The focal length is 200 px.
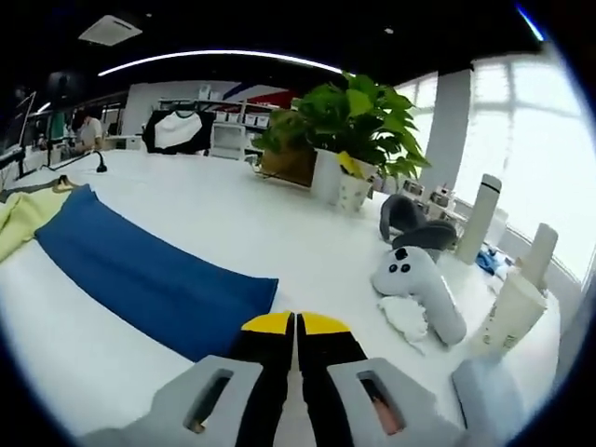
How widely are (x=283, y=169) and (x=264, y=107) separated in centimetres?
465.9

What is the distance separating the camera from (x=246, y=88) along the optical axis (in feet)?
13.944

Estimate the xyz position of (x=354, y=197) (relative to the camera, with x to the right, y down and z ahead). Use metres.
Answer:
(0.129, -0.055, 0.417)

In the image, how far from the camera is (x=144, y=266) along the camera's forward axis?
0.134 m

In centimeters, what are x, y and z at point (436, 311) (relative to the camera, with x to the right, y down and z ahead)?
(12.8, 8.1, 13.1)

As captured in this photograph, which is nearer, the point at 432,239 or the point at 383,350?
the point at 383,350

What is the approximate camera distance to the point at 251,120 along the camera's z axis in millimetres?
4329

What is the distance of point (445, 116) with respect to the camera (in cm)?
158.4

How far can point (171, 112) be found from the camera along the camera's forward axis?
0.885 meters

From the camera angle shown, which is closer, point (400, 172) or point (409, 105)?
point (409, 105)

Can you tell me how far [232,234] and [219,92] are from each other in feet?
18.547

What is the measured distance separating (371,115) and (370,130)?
3.7 centimetres

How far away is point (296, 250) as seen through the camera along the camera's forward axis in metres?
0.239

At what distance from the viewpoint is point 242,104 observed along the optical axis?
424.1cm

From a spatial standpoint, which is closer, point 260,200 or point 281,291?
point 281,291

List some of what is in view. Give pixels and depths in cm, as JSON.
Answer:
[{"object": "potted plant", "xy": [349, 121], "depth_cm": 38.5}, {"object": "blue sleeve", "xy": [140, 270], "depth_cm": 12.8}, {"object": "white controller", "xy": [419, 289], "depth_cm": 15.2}]

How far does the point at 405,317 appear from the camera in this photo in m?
0.140

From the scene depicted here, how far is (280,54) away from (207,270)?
12.742 ft
